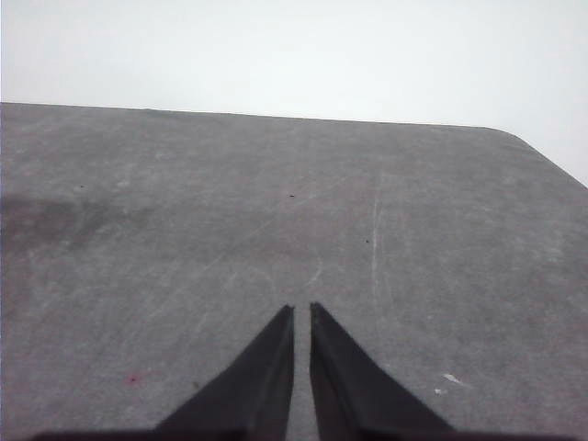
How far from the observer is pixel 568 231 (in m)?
0.429

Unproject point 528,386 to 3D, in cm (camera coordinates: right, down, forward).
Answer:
(14.1, 10.4, 26.0)

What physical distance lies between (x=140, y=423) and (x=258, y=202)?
0.839 ft

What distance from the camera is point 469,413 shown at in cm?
24.1

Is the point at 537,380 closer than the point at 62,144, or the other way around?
the point at 537,380

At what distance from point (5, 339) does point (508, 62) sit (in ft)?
2.381

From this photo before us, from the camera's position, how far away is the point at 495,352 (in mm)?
282

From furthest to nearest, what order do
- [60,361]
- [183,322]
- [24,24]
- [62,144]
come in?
1. [24,24]
2. [62,144]
3. [183,322]
4. [60,361]

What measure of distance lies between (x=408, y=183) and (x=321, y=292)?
0.782ft

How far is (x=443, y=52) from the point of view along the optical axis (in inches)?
25.76

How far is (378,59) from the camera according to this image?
2.169 feet

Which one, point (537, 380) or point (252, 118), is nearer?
point (537, 380)

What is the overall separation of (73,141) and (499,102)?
25.58 inches

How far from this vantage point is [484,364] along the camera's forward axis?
27.2 cm

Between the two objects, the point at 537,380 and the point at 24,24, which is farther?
the point at 24,24

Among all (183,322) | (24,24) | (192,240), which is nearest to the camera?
(183,322)

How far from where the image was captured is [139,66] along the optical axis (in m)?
0.668

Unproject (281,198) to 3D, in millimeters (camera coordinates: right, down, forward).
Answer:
(-22, -22, 454)

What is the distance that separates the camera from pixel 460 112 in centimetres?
70.2

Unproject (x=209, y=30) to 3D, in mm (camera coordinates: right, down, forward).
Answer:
(-141, -290, 642)

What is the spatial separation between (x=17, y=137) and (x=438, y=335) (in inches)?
22.71

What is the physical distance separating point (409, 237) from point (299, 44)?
39.8cm

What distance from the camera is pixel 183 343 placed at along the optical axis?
0.272 meters
